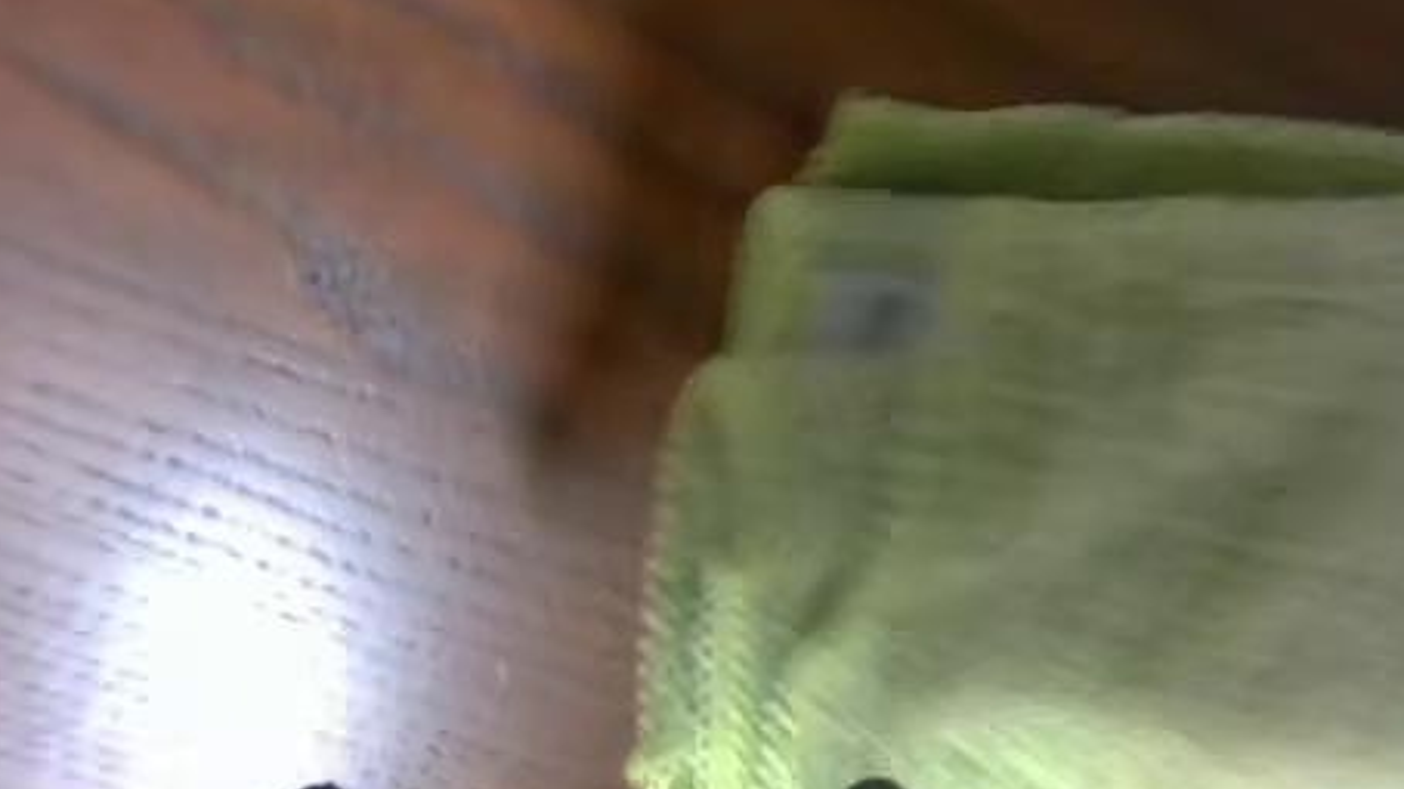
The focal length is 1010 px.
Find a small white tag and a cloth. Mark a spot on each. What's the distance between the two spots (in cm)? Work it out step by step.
Small white tag: pixel (873, 310), depth ~ 11.3 cm
Cloth: pixel (1121, 555), depth ~ 11.5 cm
Difference across the image ~ 4.0 cm
Depth difference = 11.5 - 11.3 = 0.2 cm
Distance = sqrt(difference across the image**2 + depth difference**2) = sqrt(4.0**2 + 0.2**2) = 4.0 cm
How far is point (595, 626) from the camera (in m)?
0.14
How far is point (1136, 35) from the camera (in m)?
0.11
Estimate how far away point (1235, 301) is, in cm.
10.9
